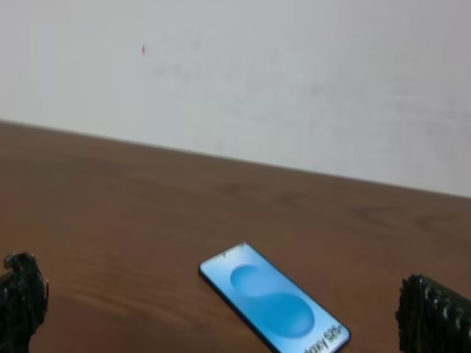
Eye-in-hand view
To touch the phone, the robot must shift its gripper 70 mm to the right, 231 mm down and 185 mm forward.
